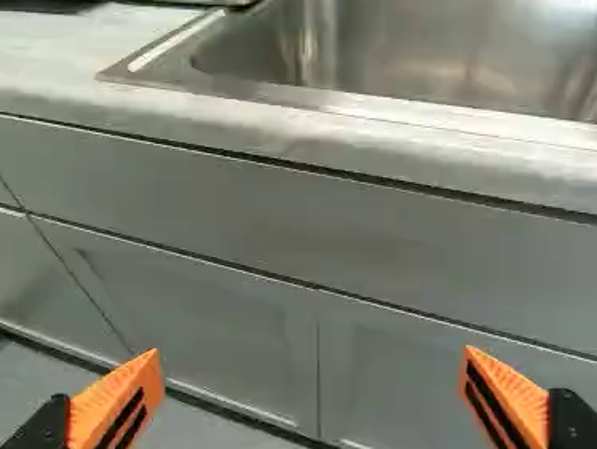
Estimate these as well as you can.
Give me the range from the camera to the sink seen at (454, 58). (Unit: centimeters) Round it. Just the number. 62
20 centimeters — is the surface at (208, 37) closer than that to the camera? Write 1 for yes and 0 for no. 0
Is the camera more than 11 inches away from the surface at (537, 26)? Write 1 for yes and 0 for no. 1
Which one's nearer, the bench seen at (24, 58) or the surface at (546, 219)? surface at (546, 219)
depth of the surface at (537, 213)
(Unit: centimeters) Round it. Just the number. 28
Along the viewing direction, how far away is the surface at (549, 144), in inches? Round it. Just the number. 11
